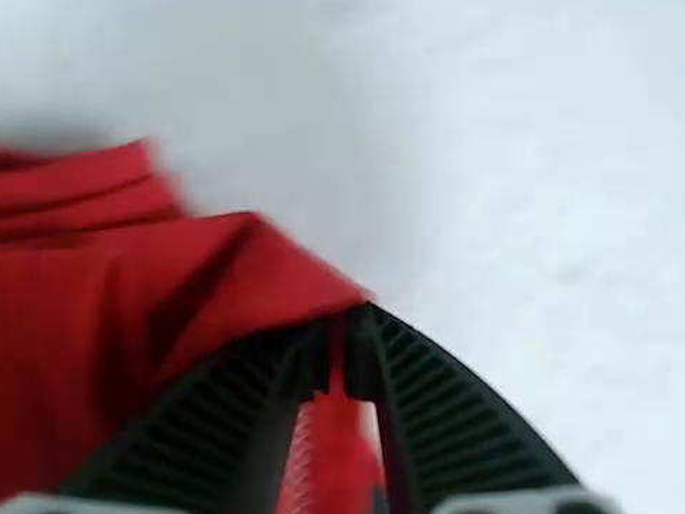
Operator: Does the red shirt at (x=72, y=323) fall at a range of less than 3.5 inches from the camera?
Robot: No.
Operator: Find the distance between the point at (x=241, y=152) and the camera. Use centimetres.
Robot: Around 13.9 centimetres.
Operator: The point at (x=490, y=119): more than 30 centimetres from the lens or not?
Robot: No.
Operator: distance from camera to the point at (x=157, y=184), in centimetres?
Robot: Maybe 13.3 centimetres.
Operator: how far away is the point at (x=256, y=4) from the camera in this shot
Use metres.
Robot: 0.140 metres.
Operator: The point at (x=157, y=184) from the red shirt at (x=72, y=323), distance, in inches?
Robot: Around 1.2 inches.
